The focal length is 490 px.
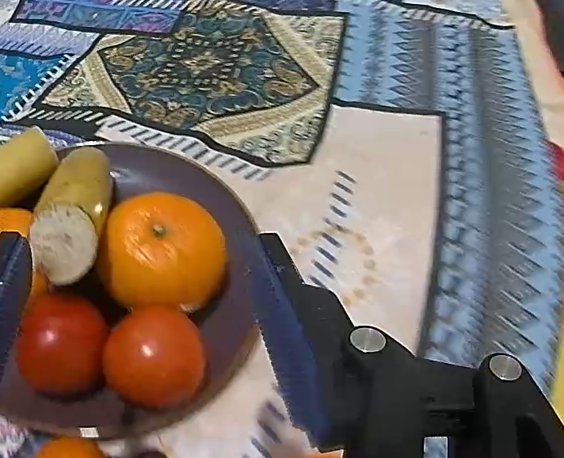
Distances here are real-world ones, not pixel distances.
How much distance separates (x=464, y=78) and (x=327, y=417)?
0.380m

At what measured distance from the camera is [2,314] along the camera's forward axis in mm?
86

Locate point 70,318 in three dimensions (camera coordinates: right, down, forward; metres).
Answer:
(-0.093, 0.044, 0.207)

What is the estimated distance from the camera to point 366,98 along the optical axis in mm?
388

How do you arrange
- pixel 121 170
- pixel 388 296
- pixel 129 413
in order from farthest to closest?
1. pixel 121 170
2. pixel 388 296
3. pixel 129 413

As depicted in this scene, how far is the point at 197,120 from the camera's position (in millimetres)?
352

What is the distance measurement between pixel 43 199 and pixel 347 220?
0.179 meters

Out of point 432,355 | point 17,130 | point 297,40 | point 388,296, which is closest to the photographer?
point 432,355

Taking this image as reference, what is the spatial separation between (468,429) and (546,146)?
0.981 ft

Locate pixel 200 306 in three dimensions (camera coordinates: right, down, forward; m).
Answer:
(-0.041, 0.040, 0.250)

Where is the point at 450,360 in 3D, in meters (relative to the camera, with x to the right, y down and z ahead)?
(0.093, 0.072, 0.248)

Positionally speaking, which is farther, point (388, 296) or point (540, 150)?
point (540, 150)

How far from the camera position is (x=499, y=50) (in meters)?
0.414

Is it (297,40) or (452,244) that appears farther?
(297,40)

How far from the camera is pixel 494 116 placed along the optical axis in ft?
1.168

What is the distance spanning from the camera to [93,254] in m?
0.205

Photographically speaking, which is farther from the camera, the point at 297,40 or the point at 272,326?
the point at 297,40

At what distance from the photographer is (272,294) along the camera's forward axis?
0.344ft

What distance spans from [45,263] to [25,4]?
16.10 inches

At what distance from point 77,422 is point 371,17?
40.7cm

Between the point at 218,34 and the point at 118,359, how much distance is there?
324mm

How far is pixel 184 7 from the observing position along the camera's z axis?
0.441 metres

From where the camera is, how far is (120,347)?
0.668ft
